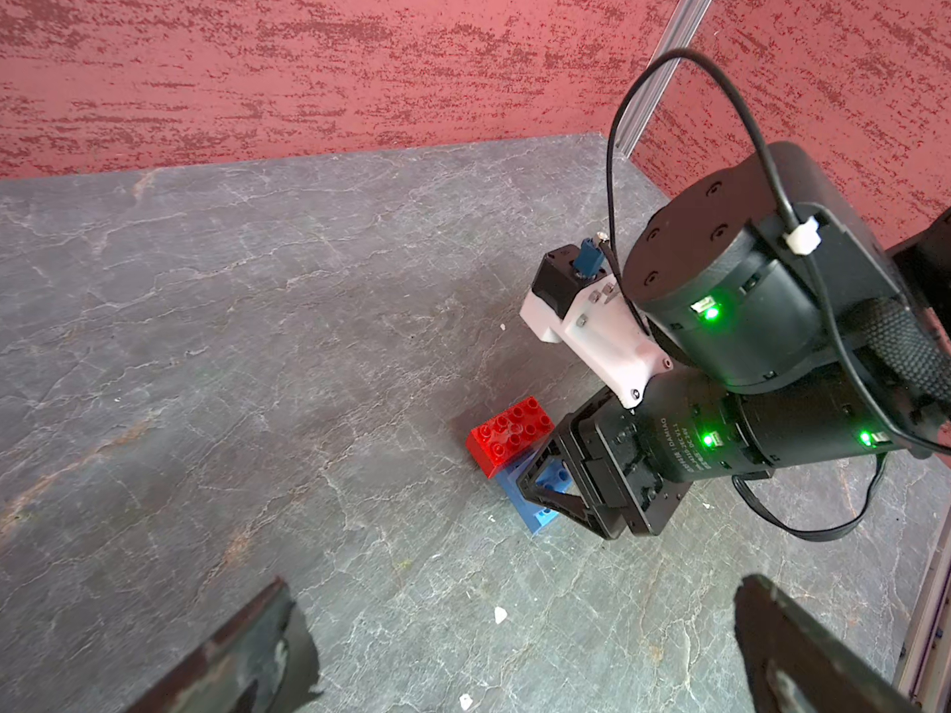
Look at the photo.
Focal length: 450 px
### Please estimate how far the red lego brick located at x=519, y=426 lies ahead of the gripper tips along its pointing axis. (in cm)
~21.8 centimeters

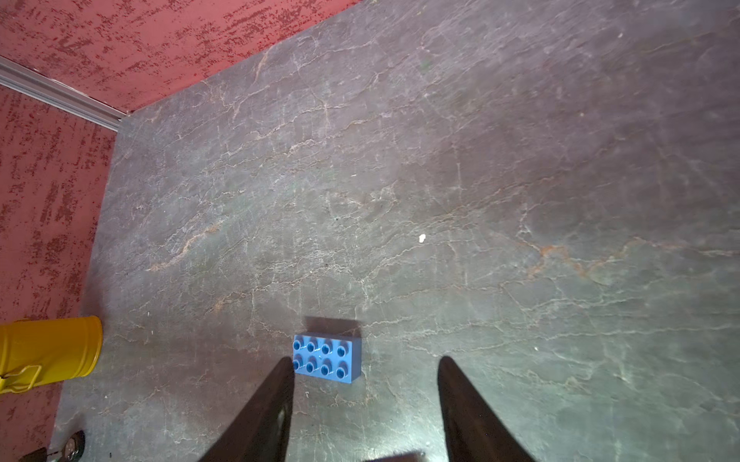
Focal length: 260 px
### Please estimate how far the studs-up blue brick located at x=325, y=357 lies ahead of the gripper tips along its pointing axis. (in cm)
~9.6 centimeters

